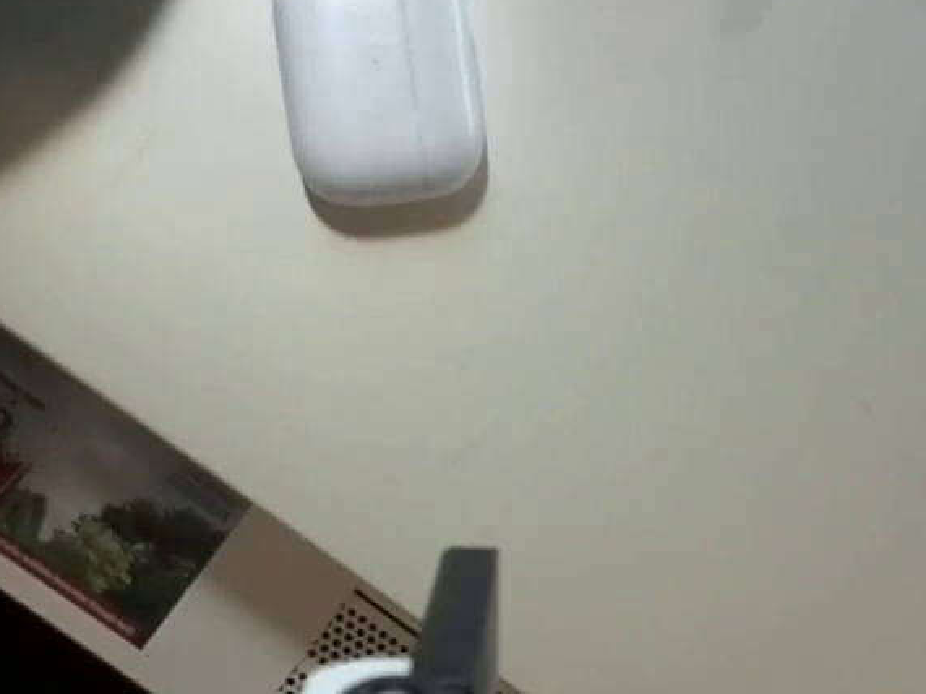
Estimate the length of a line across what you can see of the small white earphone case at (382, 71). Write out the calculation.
Physical size ≈ 5.4 cm
Opposite edges: (282, 84), (475, 59)
Size in pixels = √((475 − 282)² + (84 − 59)²) = 195 px
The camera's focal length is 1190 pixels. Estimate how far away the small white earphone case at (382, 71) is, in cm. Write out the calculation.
Distance = focal length × physical size ÷ size in pixels = 1190 × 5.4 ÷ 195 = 33.0 cm
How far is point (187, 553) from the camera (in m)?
0.451
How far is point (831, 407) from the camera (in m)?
0.367
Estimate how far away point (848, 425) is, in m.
0.368
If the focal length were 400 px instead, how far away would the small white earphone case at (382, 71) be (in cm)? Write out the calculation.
Distance = focal length × physical size ÷ size in pixels = 400 × 5.4 ÷ 195 = 11.1 cm
